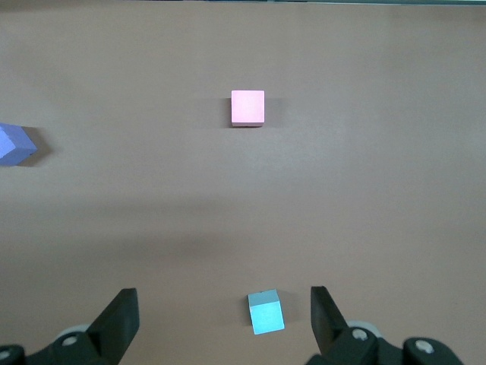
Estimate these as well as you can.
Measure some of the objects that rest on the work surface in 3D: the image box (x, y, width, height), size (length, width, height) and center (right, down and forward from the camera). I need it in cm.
1. light blue cube: [248, 289, 37, 46]; [6.9, 6.2, 5.2]; [4.7, 26.3, 60.6] cm

